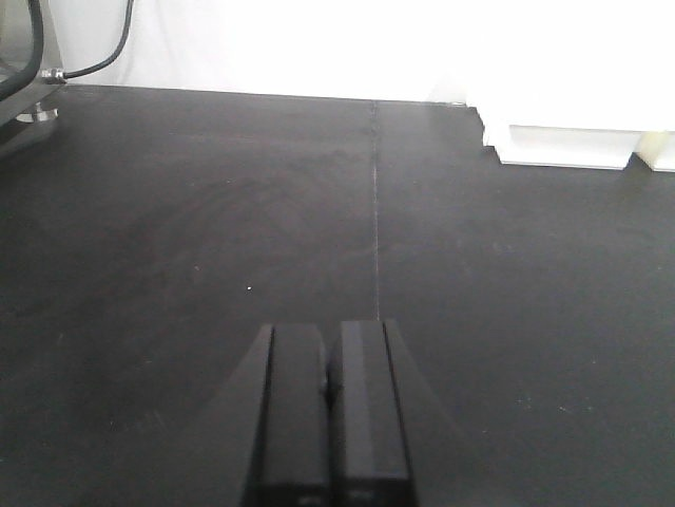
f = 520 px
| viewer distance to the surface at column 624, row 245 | 43.9cm |
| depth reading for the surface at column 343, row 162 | 56.7cm |
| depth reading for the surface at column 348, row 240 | 43.3cm |
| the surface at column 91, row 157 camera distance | 55.9cm |
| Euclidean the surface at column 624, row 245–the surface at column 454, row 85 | 36.7cm |
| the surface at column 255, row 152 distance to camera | 58.0cm |
